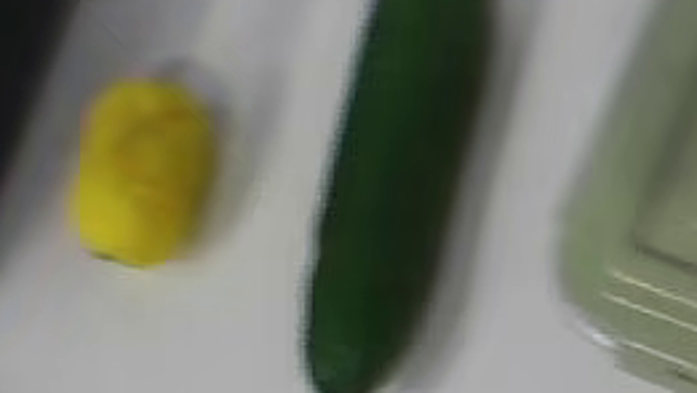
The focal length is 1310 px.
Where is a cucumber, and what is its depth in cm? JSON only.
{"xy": [399, 153], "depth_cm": 41.9}
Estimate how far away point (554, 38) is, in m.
0.462
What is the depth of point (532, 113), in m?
0.453
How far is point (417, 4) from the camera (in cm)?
43.4
